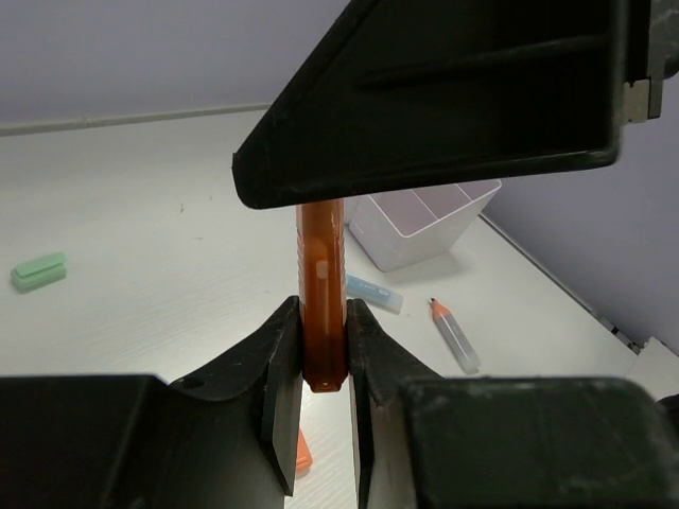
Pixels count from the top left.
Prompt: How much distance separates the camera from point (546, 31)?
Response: Around 0.079 m.

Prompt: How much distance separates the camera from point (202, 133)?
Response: Around 0.634 m.

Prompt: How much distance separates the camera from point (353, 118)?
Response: Around 0.089 m.

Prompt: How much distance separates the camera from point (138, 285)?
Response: Around 0.421 m.

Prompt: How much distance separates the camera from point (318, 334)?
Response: Around 0.112 m.

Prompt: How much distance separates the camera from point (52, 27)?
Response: Around 0.493 m.

